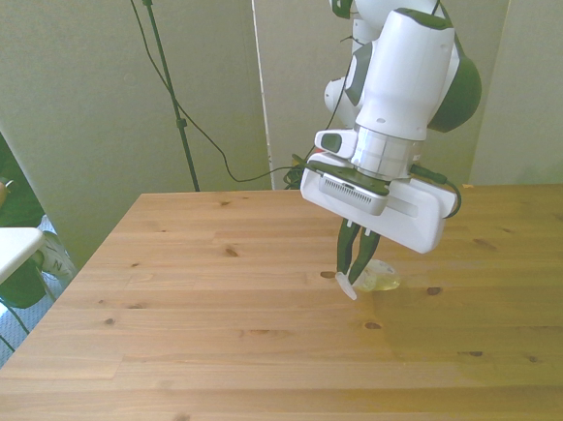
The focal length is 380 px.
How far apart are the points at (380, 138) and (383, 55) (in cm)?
8.8
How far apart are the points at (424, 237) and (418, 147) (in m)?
0.105
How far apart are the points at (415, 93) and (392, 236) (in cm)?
17.0
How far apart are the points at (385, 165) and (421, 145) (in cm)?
4.9
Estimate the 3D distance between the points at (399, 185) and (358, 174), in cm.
5.2
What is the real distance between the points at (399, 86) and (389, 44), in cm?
4.6
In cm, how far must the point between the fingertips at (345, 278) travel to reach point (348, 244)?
5.8
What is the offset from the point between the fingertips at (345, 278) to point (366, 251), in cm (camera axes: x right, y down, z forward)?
2.5, -4.3, -4.0
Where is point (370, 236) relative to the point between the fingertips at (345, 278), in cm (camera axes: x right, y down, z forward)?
2.8, -6.3, -5.1
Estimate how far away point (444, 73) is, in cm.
40.7
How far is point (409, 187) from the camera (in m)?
0.445
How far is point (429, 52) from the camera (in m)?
0.389
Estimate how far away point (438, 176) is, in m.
0.437
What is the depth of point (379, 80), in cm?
41.3
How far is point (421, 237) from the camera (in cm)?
44.9
